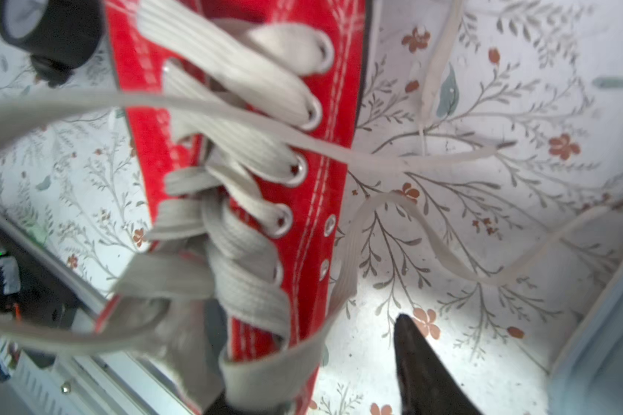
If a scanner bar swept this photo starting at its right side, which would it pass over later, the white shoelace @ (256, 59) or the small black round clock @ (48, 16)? the small black round clock
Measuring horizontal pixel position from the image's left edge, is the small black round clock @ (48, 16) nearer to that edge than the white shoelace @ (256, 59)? yes
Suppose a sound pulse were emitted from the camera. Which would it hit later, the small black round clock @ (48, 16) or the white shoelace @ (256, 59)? the small black round clock
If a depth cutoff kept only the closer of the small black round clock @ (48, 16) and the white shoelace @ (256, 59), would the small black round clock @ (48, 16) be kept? no
